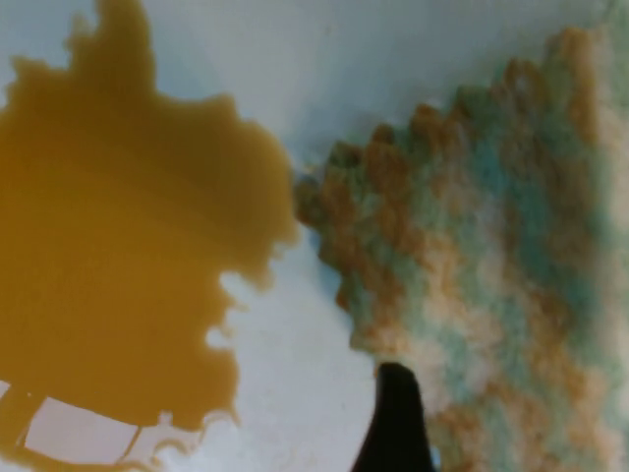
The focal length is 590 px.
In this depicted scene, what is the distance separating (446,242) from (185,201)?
71 mm

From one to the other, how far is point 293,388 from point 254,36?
0.101 meters

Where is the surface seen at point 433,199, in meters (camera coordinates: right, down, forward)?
(0.034, -0.012, 0.157)

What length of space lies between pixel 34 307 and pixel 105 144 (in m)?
0.052

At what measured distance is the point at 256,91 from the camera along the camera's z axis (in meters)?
0.154

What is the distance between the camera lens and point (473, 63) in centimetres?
15.2

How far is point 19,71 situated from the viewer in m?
0.148

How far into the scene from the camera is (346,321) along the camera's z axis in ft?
0.571

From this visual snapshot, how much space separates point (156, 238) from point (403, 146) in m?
0.071

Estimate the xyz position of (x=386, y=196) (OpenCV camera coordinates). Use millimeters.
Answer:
(21, -12, 158)

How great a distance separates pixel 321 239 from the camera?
165mm

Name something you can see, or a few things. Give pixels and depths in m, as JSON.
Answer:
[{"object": "spill", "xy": [129, 226], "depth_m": 0.162}]

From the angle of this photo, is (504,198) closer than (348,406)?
Yes

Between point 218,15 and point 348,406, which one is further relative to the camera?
point 348,406

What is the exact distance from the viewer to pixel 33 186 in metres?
0.157

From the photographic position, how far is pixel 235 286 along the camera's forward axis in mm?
169

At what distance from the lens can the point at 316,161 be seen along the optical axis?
159 mm
